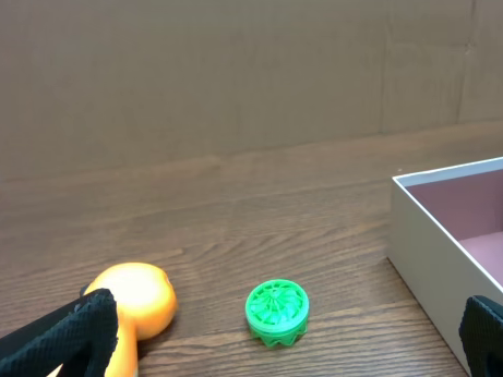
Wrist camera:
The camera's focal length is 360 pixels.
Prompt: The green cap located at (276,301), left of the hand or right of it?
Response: left

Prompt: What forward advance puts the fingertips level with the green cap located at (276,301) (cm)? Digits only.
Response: 14

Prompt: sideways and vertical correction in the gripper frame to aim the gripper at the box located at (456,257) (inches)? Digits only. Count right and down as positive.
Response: [4, 3]

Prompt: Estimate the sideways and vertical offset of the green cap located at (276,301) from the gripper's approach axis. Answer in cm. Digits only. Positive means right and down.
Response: [-1, 14]

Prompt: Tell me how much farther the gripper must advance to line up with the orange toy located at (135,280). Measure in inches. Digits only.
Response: 5

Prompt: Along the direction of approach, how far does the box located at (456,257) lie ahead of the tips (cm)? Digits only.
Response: 11

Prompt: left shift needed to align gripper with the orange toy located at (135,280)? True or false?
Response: true

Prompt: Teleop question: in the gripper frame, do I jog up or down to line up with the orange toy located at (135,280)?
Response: down

